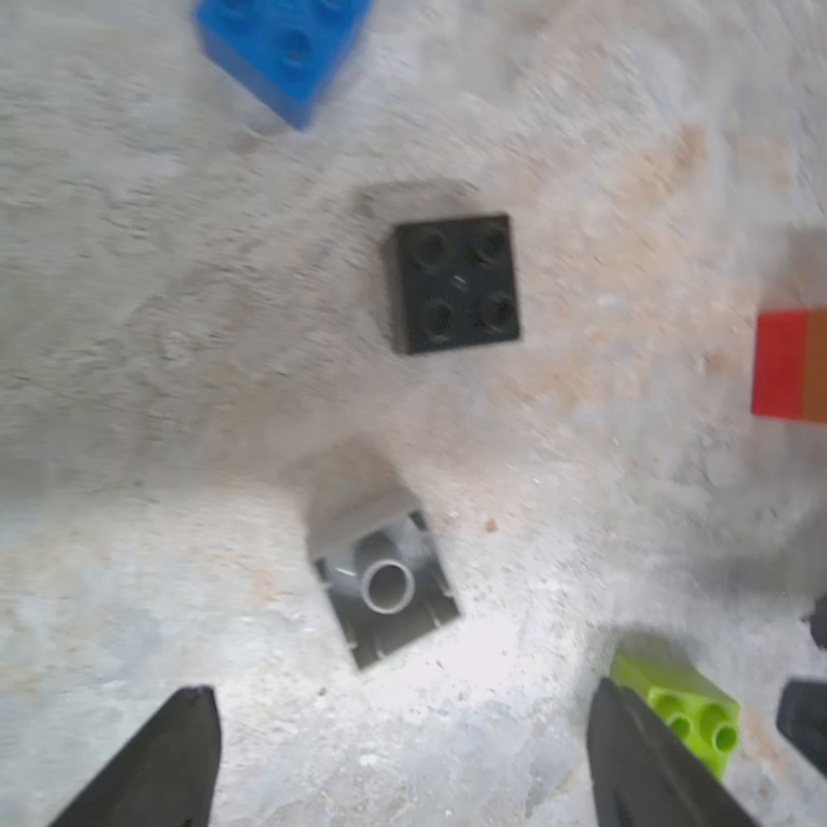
Operator: If the image were flipped left-to-right, on which side of the black brick at (455, 285) would the blue brick at (283, 9) be, right or left? Return JSON.
Robot: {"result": "right"}
Operator: If the black brick at (455, 285) is going to bump into the blue brick at (283, 9) by moving sideways, it has to move which way in the picture, left or right? Return JSON.
Robot: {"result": "left"}
